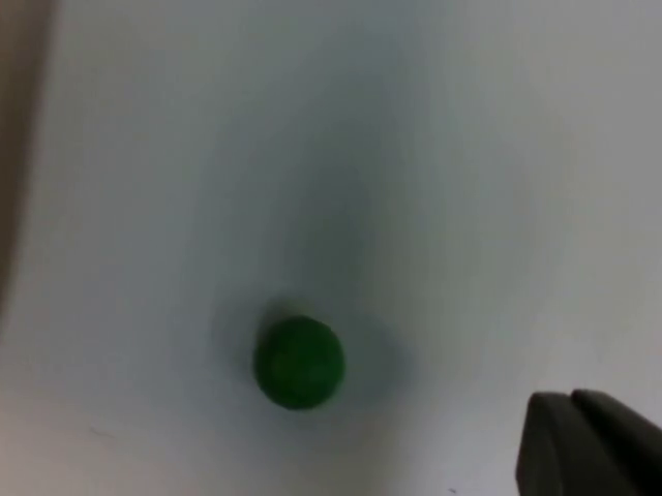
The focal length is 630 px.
How far off is pixel 102,161 from whoever took this picture? Reply in plain English.
The photo places pixel 102,161 at a depth of 0.338 m.
Please report the distance between the lens and pixel 571,197. Reply in plain English.
As far as I can tell, pixel 571,197 is 0.320 m from the camera.
Report the depth value at pixel 479,14. Reply in plain English.
Pixel 479,14 is at a depth of 0.334 m.
Let me know the depth of pixel 557,283. Reply in plain English.
Pixel 557,283 has a depth from the camera of 0.316 m.
What's the camera depth reading for pixel 124,470? Reply in plain English.
Relative to the camera, pixel 124,470 sits at a depth of 0.320 m.
How far is pixel 117,37 from where the picture was taken? Reply in plain English.
Pixel 117,37 is at a depth of 0.345 m.
what is distance of pixel 587,250 to the camera
Reply in plain English.
Pixel 587,250 sits 0.317 m from the camera.
